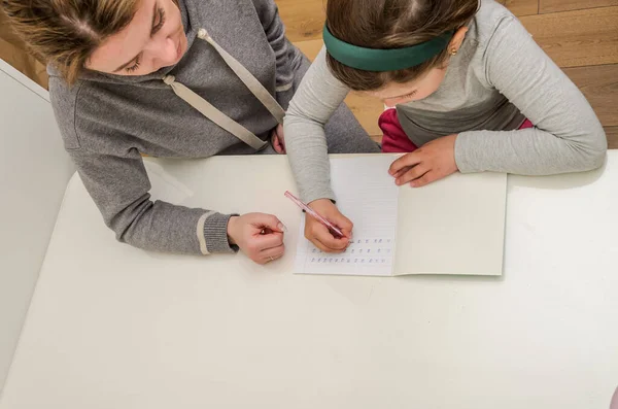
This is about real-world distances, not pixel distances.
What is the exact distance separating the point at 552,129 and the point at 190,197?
596 millimetres

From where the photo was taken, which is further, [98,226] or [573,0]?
[573,0]

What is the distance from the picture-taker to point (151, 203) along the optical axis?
102 centimetres

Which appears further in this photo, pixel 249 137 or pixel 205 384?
pixel 249 137

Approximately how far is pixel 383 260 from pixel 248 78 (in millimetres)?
428

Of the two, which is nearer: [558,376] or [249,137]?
[558,376]

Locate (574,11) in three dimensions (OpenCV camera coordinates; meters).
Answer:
(0.73, -0.53, 1.59)

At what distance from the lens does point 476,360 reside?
0.72 m

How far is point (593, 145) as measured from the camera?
2.48 feet

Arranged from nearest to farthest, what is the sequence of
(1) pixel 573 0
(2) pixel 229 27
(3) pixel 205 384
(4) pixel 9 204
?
(3) pixel 205 384 < (2) pixel 229 27 < (4) pixel 9 204 < (1) pixel 573 0

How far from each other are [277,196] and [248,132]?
0.65ft

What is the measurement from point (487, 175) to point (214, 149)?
1.59ft

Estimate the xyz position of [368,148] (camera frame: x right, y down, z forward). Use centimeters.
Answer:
(12, -12, 121)

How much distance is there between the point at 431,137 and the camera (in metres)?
1.05

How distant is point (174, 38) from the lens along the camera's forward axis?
84 centimetres

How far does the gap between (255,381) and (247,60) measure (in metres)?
0.55

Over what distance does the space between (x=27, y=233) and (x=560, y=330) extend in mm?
1058

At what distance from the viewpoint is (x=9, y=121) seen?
128 cm

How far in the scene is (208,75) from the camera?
3.26ft

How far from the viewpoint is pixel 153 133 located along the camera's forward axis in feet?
3.29

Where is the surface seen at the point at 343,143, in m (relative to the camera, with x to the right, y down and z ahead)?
(0.07, -0.12, 1.18)

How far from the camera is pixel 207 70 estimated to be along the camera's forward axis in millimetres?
990

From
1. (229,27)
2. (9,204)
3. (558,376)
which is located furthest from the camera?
(9,204)
